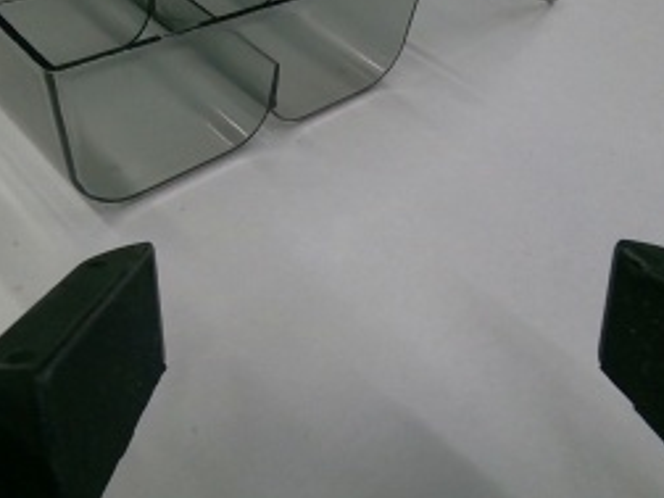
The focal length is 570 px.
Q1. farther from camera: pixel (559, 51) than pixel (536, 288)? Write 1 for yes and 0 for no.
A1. 1

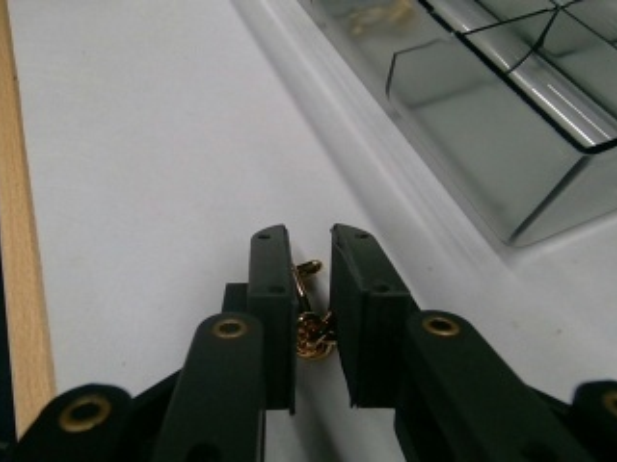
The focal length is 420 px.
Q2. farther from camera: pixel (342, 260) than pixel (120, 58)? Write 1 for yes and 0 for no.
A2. 0

